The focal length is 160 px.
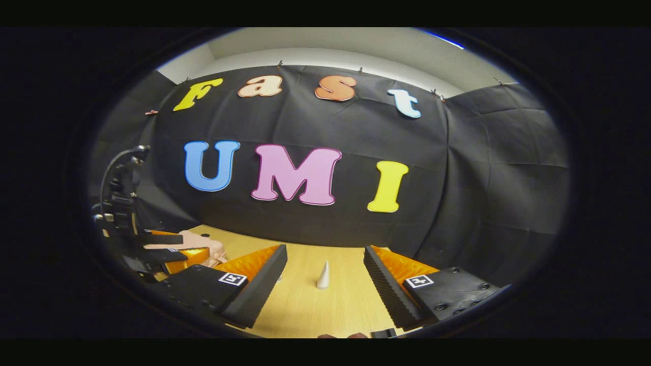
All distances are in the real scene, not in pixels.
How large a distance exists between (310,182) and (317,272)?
43.5 centimetres

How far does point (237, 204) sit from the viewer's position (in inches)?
26.19

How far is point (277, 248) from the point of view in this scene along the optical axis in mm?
131

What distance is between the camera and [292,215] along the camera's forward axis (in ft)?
2.294

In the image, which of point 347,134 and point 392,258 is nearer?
point 392,258

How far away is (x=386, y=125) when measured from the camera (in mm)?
610

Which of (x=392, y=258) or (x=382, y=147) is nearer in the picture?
(x=392, y=258)

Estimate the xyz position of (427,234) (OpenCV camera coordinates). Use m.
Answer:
(0.657, 0.289, 0.794)

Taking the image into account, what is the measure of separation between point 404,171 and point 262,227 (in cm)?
77.4

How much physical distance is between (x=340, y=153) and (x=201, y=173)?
71.0 cm

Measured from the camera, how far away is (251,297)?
5.7cm

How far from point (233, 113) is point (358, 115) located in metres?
0.611

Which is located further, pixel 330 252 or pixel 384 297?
pixel 330 252

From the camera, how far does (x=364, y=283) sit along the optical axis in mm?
494

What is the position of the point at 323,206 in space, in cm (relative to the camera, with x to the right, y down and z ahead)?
(-1.0, 5.6, 69.4)

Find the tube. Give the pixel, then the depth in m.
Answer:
[323, 276], 0.423 m

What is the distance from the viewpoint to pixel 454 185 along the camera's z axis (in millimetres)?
666

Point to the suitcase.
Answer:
[195, 241]

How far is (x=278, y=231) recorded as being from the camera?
0.723 meters
